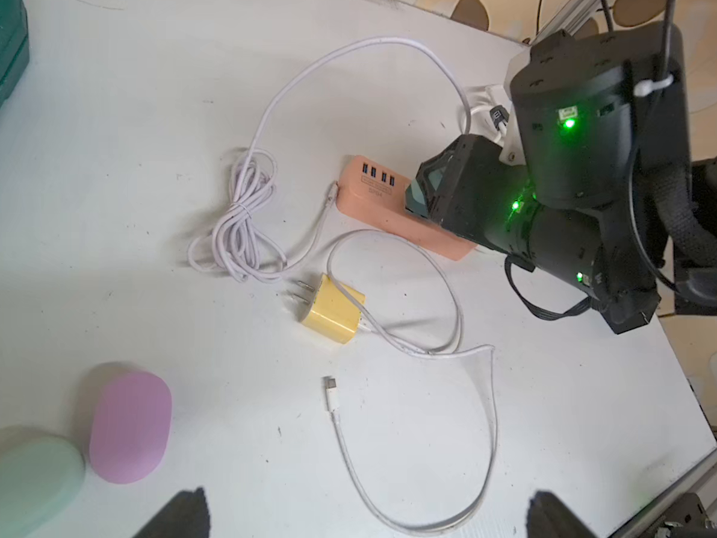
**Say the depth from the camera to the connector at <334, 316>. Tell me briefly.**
Around 12.8 inches.

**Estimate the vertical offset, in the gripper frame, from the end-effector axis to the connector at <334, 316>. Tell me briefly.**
Move the gripper 3.2 inches down.

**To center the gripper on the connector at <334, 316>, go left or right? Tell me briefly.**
Left, judging by the image.

